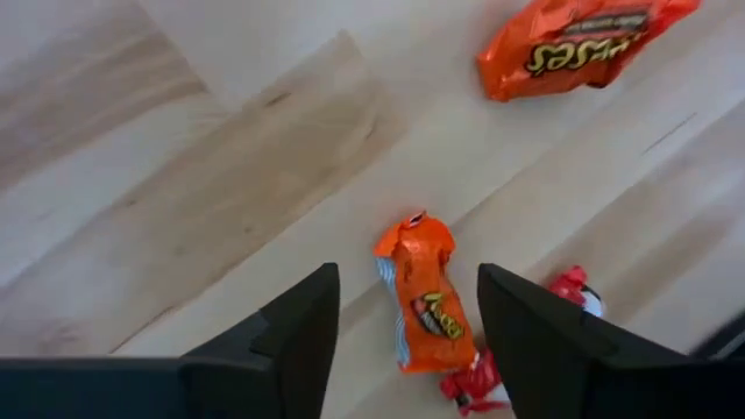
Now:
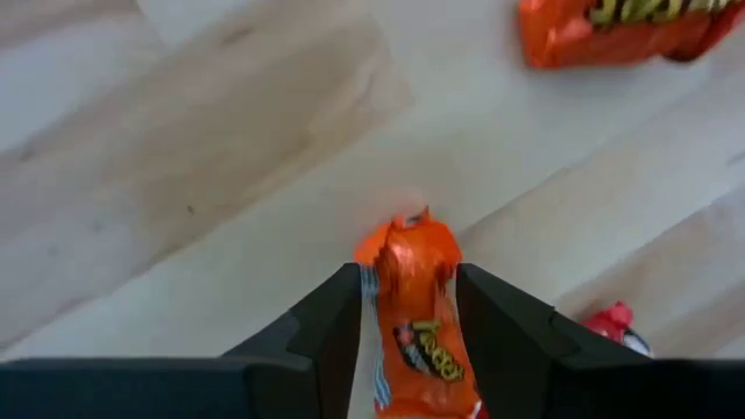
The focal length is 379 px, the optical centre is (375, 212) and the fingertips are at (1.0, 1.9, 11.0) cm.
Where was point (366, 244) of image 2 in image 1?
[382, 242]
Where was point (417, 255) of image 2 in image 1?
[422, 245]
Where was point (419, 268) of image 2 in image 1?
[425, 255]
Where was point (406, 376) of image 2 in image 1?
[422, 337]
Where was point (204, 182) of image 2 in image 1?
[257, 208]
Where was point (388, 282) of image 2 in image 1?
[403, 268]
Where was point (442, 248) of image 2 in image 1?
[440, 239]
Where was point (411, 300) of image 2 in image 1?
[422, 280]
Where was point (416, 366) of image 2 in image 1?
[429, 328]
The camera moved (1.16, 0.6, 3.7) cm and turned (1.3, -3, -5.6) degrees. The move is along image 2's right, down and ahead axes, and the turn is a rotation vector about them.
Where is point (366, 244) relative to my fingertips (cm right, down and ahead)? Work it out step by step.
Match in image 1: (382, 242)
Lens distortion: small
Without the rotation = (382, 242) rotated by (-1.3, 3, 5.6) degrees = (398, 252)
Shift in x = 398 − 366 = 32 px
Pixels from centre = 398 − 375 = 23 px
Depth = (focal length × move right − pixels from centre × move ahead) ÷ shift = (379 × 1.16 − 23 × 3.7) ÷ 32 = (439.64 − 85.1) ÷ 32 = 354.54 ÷ 32 = 11.1 cm
Right of the camera = (x − centre x) × depth ÷ focal length = (366 − 375) × 11.1 ÷ 379 = -0.3 cm
Down from the camera = (y − centre y) × depth ÷ focal length = (244 − 212) × 11.1 ÷ 379 = 0.9 cm
Offset = (right, down, depth) − fingertips = (-0.3, 0.9, 11.1) − (1.0, 1.9, 11.0) = (-1.3, -1.0, 0.1) cm
If I closed now, would that point be between the fingertips? yes
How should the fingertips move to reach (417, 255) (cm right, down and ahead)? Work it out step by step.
Match in image 1: (422, 245)
Lens distortion: small
Without the rotation = (422, 245) rotated by (-1.3, 3, 5.6) degrees = (438, 259)
Shift in x = 438 − 417 = 21 px
Pixels from centre = 438 − 375 = 63 px
Depth = (focal length × move right − pixels from centre × move ahead) ÷ shift = (379 × 1.16 − 63 × 3.7) ÷ 21 = (439.64 − 233.1) ÷ 21 = 206.54 ÷ 21 = 9.8 cm
Right of the camera = (x − centre x) × depth ÷ focal length = (417 − 375) × 9.8 ÷ 379 = 1.1 cm
Down from the camera = (y − centre y) × depth ÷ focal length = (255 − 212) × 9.8 ÷ 379 = 1.1 cm
Offset = (right, down, depth) − fingertips = (1.1, 1.1, 9.8) − (1.0, 1.9, 11.0) = (0.1, -0.8, -1.2) cm
If I closed now, would that point be between the fingertips? maybe
